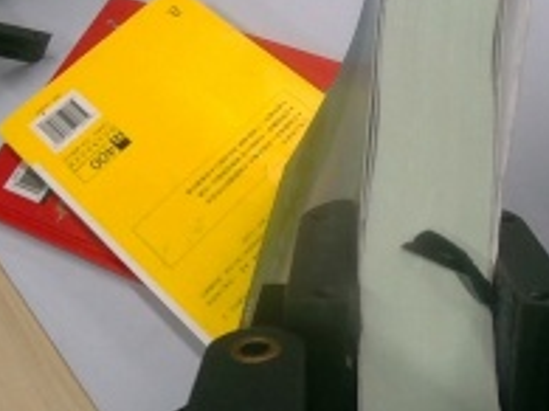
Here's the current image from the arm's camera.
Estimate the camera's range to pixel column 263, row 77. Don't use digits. Fourteen inches.
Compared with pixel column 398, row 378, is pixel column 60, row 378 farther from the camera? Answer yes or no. Yes.
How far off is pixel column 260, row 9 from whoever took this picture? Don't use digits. Seventeen inches.
